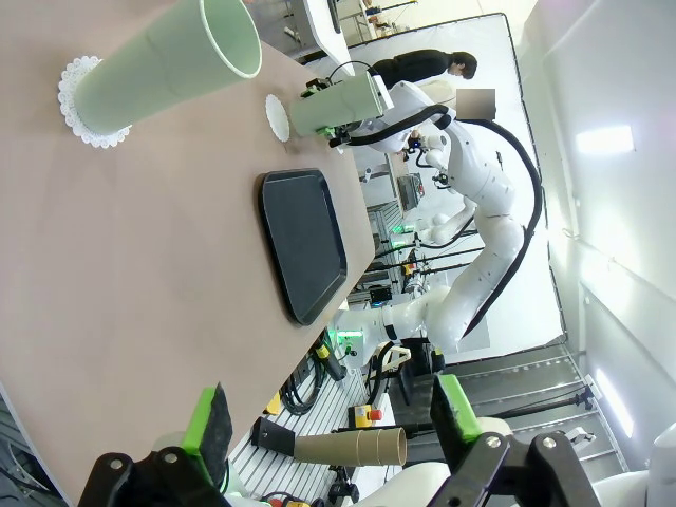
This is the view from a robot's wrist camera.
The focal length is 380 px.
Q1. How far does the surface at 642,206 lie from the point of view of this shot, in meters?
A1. 2.196 m from the camera.

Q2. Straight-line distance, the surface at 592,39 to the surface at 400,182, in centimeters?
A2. The distance is about 204.4 cm.

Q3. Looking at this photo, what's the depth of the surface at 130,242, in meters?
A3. Its depth is about 0.320 m.

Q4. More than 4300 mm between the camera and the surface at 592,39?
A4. No

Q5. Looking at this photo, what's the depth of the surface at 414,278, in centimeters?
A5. Its depth is about 313.2 cm.

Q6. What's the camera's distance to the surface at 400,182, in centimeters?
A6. Estimated at 263.7 cm.

